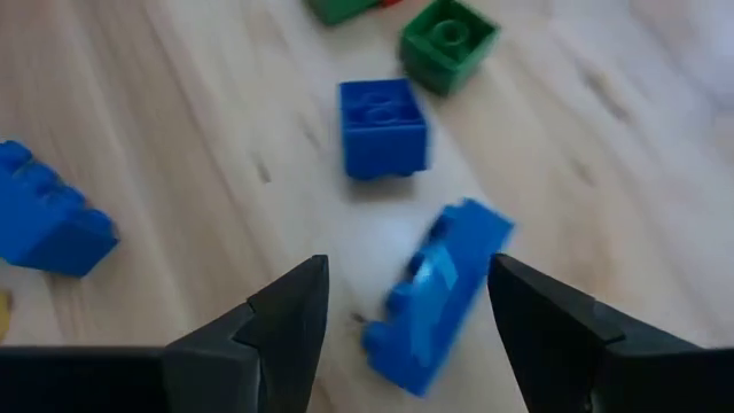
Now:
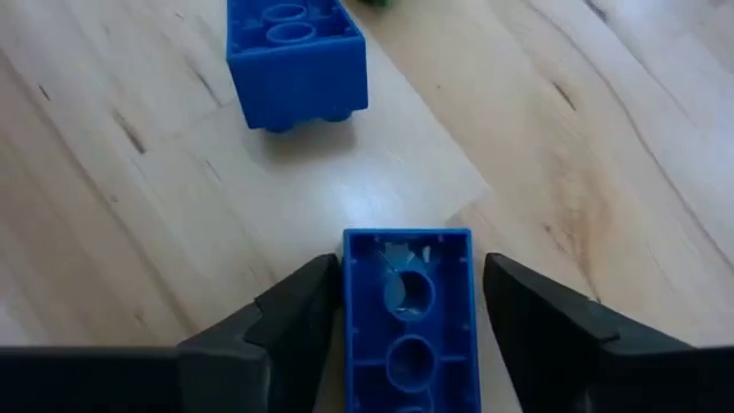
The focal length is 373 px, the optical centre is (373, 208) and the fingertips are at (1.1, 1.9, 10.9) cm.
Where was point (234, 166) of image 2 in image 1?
[327, 199]
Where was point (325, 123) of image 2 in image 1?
[394, 177]
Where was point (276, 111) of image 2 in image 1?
[367, 167]
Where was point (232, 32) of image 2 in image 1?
[344, 112]
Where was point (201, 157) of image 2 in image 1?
[305, 190]
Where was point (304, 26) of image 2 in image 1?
[390, 113]
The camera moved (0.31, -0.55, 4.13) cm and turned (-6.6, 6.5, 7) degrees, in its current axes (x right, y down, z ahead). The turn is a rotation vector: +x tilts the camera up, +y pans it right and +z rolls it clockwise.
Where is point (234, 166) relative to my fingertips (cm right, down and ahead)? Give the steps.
In image 1: (327, 199)
Lens distortion: small
Corrected for the turn = (327, 199) rotated by (6.6, -6.5, -7) degrees = (279, 164)
Disparity in x = 279 − 234 = 45 px
Pixels from centre = 279 − 373 = -94 px
Depth = (focal length × move right − pixels from centre × move ahead) ÷ disparity = (373 × 0.31 − (-94) × 4.13) ÷ 45 = (115.63 − (-388.22)) ÷ 45 = 503.85 ÷ 45 = 11.2 cm
Right of the camera = (x − centre x) × depth ÷ focal length = (234 − 373) × 11.2 ÷ 373 = -4.2 cm
Down from the camera = (y − centre y) × depth ÷ focal length = (166 − 208) × 11.2 ÷ 373 = -1.3 cm
From the fingertips = (right, down, depth) − fingertips = (-4.2, -1.3, 11.2) − (1.1, 1.9, 10.9) = (-5.3, -3.2, 0.3) cm
Between the fingers? no
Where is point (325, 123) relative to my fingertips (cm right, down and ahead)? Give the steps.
In image 1: (394, 177)
Lens distortion: small
Corrected for the turn = (394, 177) rotated by (6.6, -6.5, -7) degrees = (345, 133)
Disparity in x = 345 − 325 = 20 px
Pixels from centre = 345 − 373 = -28 px
Depth = (focal length × move right − pixels from centre × move ahead) ÷ disparity = (373 × 0.31 − (-28) × 4.13) ÷ 20 = (115.63 − (-115.64)) ÷ 20 = 231.27 ÷ 20 = 11.6 cm
Right of the camera = (x − centre x) × depth ÷ focal length = (325 − 373) × 11.6 ÷ 373 = -1.5 cm
Down from the camera = (y − centre y) × depth ÷ focal length = (123 − 208) × 11.6 ÷ 373 = -2.6 cm
From the fingertips = (right, down, depth) − fingertips = (-1.5, -2.6, 11.6) − (1.1, 1.9, 10.9) = (-2.6, -4.5, 0.7) cm
Between the fingers? no
